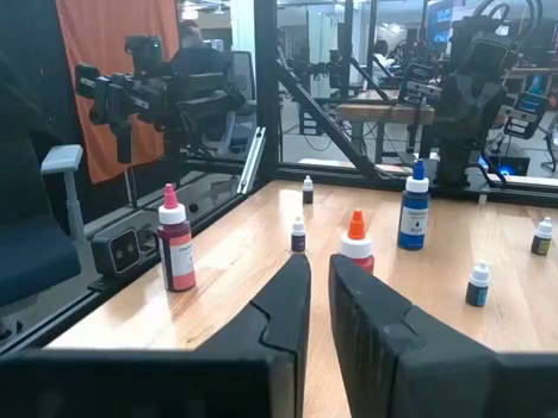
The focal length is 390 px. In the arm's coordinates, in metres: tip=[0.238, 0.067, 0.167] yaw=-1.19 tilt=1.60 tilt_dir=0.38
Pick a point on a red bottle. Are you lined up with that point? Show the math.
Red bottle: at (177, 242)
Spot straight below the gripper: below the picture
Offset right in the picture ≈ -0.125 m
Offset up in the picture ≈ 0.277 m
Picture right, in the arm's axes = (cos(yaw), sin(yaw)) = (cos(-1.19), sin(-1.19)) = (0.372, -0.928)
Picture up, in the arm's axes = (-sin(yaw), cos(yaw)) = (0.928, 0.372)
Move = offset right × picture right + offset up × picture up = -0.125 × (0.372, -0.928) + 0.277 × (0.928, 0.372) = (0.211, 0.219) m
Target = tip + move = (0.238, 0.067) + (0.211, 0.219) = (0.449, 0.286) m
Length of the move = √(0.211² + 0.219²) = 0.304 m
Lined up (within 0.02 m)? 0.304 ≥ 0.02, so no
